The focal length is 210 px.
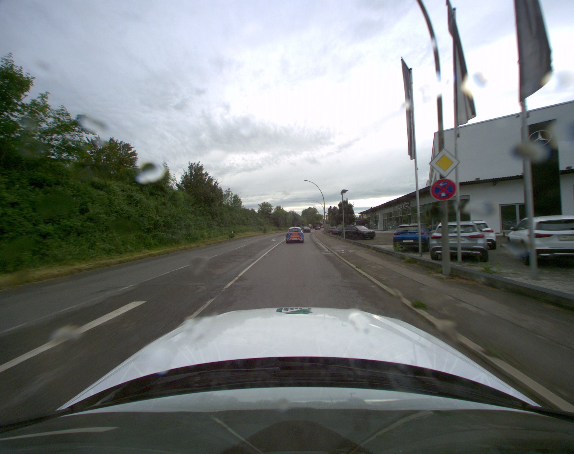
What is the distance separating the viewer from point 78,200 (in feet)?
39.9

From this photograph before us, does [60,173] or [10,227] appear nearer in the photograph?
[10,227]

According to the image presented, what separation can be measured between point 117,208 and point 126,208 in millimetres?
647

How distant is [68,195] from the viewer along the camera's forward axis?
37.7 feet

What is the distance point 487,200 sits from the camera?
2101 cm

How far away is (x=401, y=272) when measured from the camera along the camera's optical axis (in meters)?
6.49

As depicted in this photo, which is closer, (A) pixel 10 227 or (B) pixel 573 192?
(A) pixel 10 227

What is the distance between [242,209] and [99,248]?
34467 mm

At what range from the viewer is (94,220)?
40.6ft

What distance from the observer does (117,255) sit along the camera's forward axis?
40.0 ft

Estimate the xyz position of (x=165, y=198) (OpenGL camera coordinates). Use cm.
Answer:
(-1168, 251, -1994)

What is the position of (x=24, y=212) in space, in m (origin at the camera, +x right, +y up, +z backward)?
(-11.33, 0.54, -9.12)

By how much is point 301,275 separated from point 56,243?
11310mm

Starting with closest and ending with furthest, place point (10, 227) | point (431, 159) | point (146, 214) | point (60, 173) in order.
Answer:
point (431, 159), point (10, 227), point (60, 173), point (146, 214)

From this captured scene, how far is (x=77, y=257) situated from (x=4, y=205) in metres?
3.12

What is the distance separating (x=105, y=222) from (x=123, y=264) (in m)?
4.54

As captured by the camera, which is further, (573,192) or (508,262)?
(573,192)

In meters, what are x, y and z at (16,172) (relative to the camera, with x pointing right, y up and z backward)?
(-14.85, 2.84, -11.60)

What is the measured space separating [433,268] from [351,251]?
5.15 m

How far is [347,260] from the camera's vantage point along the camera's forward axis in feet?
30.3

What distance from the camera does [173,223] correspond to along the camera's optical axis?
1868 centimetres

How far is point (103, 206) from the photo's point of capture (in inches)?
532

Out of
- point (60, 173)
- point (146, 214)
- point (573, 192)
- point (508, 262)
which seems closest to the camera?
point (508, 262)
